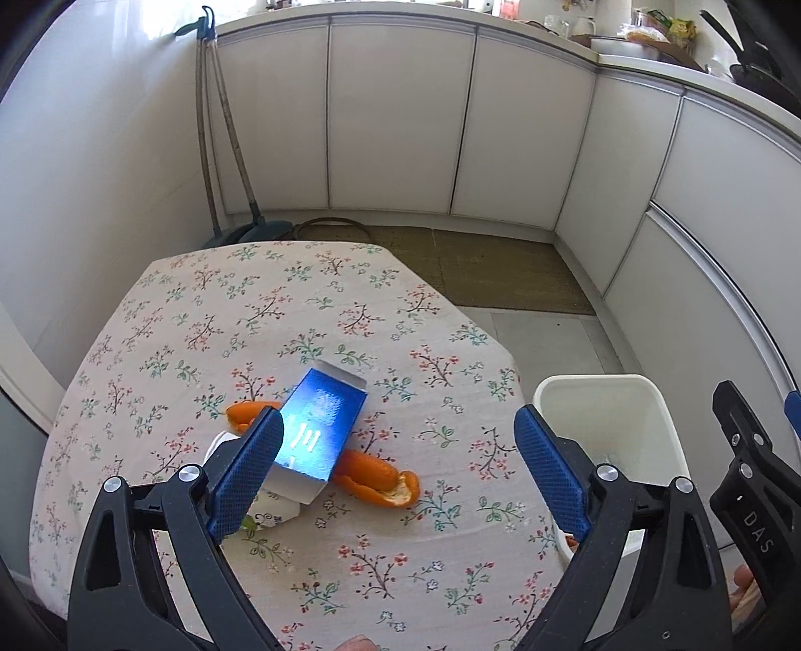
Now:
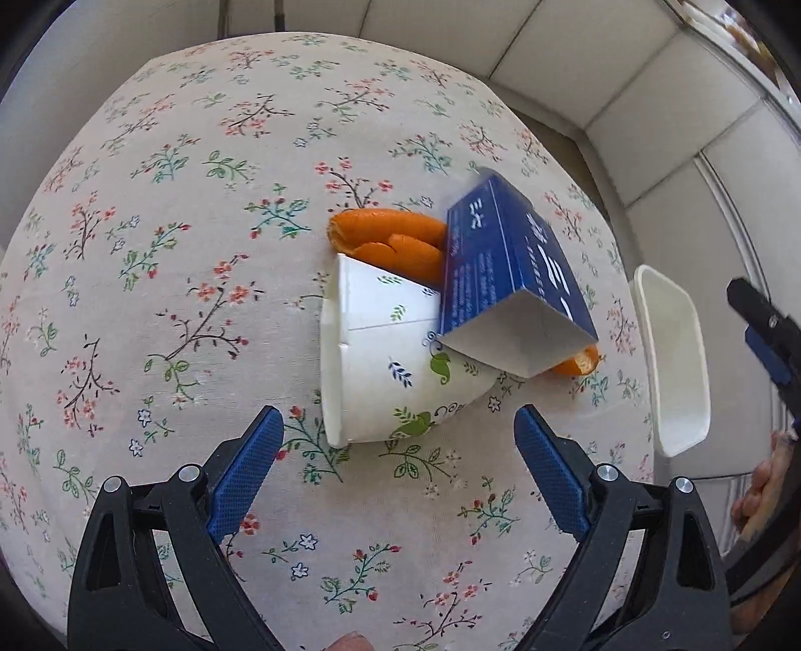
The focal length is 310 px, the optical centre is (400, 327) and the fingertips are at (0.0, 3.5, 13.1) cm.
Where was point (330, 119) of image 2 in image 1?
[244, 333]
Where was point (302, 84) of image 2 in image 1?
[232, 304]
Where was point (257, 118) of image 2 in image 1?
[203, 336]
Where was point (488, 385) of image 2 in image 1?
[295, 510]
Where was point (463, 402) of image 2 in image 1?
[278, 516]
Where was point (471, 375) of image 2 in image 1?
[273, 499]
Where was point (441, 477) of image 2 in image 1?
[279, 562]
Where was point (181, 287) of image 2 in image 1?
[162, 440]
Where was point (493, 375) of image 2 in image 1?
[294, 504]
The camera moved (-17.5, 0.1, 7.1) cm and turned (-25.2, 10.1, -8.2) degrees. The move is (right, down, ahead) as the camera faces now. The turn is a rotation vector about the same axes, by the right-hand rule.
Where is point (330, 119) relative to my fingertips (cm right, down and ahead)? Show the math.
In image 1: (244, 333)
Lens distortion: too large to triangulate
Depth by eye ≈ 19.3 cm
Right of the camera ≈ -5.3 cm
Down from the camera ≈ -15.9 cm
From the fingertips = (right, down, depth) − fingertips = (-5.3, -15.9, 19.3) − (0.0, 3.5, 13.1) = (-5.3, -19.4, 6.2) cm
Between the fingers? no
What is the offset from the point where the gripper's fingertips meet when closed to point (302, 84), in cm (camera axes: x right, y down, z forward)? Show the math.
In image 1: (232, 304)
Lens distortion: large, but it mostly cancels out here
Corrected for the turn = (232, 304) rotated by (25.2, -10.1, 8.2) degrees = (130, 98)
Shift in x = 130 − 302 = -172 px
Pixels from centre = 130 − 400 = -270 px
Depth = (focal length × move right − pixels from centre × move ahead) / shift = (310 × (-17.5) − (-270) × 7.1) / (-172) = (-5425 − (-1917)) / (-172) = -3508 / (-172) = 20.4 cm
Right of the camera ≈ -8.8 cm
Down from the camera ≈ -21.8 cm
From the fingertips = (right, down, depth) − fingertips = (-8.8, -21.8, 20.4) − (0.0, 3.5, 13.1) = (-8.8, -25.3, 7.3) cm
Between the fingers? no
